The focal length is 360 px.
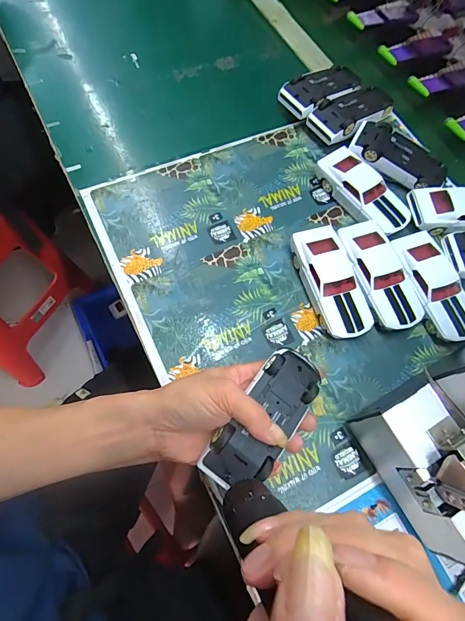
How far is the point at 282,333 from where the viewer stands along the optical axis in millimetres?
390

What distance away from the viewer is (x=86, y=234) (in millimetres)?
1086

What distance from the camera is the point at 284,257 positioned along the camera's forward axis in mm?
427

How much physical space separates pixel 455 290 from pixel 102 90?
0.530 meters

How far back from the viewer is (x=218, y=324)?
1.276 feet

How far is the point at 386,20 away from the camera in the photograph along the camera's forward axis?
0.578 metres

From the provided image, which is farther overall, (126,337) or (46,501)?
(126,337)

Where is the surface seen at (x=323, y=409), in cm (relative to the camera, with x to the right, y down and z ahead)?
(9.1, 10.0, 36.2)

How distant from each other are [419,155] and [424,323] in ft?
0.718

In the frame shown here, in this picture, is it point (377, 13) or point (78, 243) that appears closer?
point (377, 13)

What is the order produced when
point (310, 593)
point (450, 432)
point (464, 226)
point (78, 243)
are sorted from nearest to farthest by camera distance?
point (310, 593), point (450, 432), point (464, 226), point (78, 243)

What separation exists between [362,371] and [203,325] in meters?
0.176

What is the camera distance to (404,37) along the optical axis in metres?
0.579

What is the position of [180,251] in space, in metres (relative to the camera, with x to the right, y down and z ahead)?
(-0.061, -0.069, 0.420)

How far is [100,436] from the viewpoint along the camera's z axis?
0.293m

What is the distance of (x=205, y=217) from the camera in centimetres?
43.9

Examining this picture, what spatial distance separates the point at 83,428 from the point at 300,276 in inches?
10.61

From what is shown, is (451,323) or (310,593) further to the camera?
(451,323)

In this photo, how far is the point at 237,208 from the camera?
448 millimetres

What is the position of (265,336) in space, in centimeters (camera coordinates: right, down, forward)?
(3.6, 2.8, 38.8)

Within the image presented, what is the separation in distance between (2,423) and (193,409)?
0.560ft

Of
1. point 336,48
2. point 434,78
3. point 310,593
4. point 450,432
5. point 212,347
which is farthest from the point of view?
point 336,48

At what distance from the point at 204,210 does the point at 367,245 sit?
19.6 cm
